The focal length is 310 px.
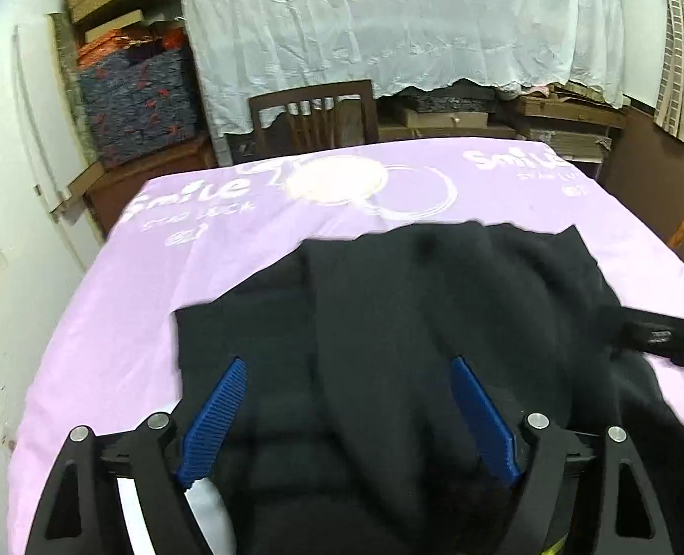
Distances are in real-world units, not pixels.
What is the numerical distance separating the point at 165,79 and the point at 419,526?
1.32m

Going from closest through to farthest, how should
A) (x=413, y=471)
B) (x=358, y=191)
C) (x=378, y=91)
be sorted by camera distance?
(x=413, y=471), (x=358, y=191), (x=378, y=91)

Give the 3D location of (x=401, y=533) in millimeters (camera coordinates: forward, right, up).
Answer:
(116, 30, -133)

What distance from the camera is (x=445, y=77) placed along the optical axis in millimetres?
864

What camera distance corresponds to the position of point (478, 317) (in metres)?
0.17

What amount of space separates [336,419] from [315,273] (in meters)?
0.10

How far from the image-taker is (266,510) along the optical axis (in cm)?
13.0

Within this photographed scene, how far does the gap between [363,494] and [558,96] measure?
141.0cm

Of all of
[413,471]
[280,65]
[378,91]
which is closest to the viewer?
[413,471]

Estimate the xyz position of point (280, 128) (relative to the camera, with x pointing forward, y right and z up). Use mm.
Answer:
(795, -179, 426)

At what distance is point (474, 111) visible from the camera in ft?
3.22

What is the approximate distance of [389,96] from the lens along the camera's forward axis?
100.3cm

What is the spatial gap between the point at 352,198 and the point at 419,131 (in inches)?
31.98

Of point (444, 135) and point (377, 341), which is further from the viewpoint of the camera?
point (444, 135)

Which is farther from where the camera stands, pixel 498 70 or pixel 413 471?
pixel 498 70

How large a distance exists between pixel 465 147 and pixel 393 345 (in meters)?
0.48

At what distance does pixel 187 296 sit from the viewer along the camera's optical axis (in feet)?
0.90

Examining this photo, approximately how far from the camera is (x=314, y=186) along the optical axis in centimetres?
41.7

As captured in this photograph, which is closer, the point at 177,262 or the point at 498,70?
the point at 177,262

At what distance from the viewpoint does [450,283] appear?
19.0 centimetres

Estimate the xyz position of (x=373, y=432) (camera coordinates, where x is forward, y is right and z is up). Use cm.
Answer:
(13.8, 1.5, -7.7)

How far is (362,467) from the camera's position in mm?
132

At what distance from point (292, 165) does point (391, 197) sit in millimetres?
191
